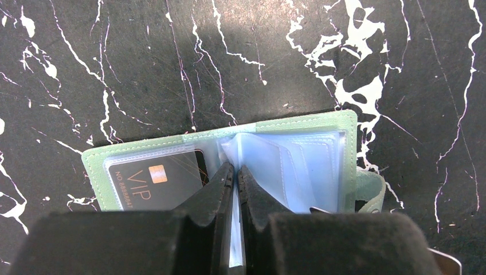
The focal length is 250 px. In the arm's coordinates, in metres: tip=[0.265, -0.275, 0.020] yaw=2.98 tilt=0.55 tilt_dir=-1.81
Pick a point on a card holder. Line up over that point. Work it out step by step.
Card holder: pixel (286, 124)
Spot straight below the gripper: (234, 166)
Error right in the picture ≈ 0.031 m
Error up in the picture ≈ 0.028 m
Picture right, in the arm's axes = (cos(yaw), sin(yaw)) = (cos(2.98), sin(2.98)) = (-0.987, 0.161)
Picture up, in the arm's axes = (-sin(yaw), cos(yaw)) = (-0.161, -0.987)
Move = error right * picture right + error up * picture up = 0.031 * (-0.987, 0.161) + 0.028 * (-0.161, -0.987) = (-0.035, -0.023) m
Goal = tip + move = (0.265, -0.275) + (-0.035, -0.023) = (0.230, -0.298) m
Length of the move = sqrt((-0.035)^2 + (-0.023)^2) = 0.042 m
Already lined up (within 0.02 m)? 0.042 >= 0.02, so no
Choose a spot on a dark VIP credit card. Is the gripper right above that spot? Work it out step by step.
Dark VIP credit card: pixel (152, 180)
Spot straight below the gripper: (234, 166)
Error right in the picture ≈ -0.050 m
Error up in the picture ≈ -0.007 m
Picture right, in the arm's axes = (cos(yaw), sin(yaw)) = (cos(2.98), sin(2.98)) = (-0.987, 0.161)
Picture up, in the arm's axes = (-sin(yaw), cos(yaw)) = (-0.161, -0.987)
Move = error right * picture right + error up * picture up = -0.050 * (-0.987, 0.161) + (-0.007) * (-0.161, -0.987) = (0.050, -0.001) m
Goal = tip + move = (0.265, -0.275) + (0.050, -0.001) = (0.315, -0.276) m
Length of the move = sqrt(0.050^2 + (-0.001)^2) = 0.050 m
Lined up (within 0.02 m)? 0.050 >= 0.02, so no
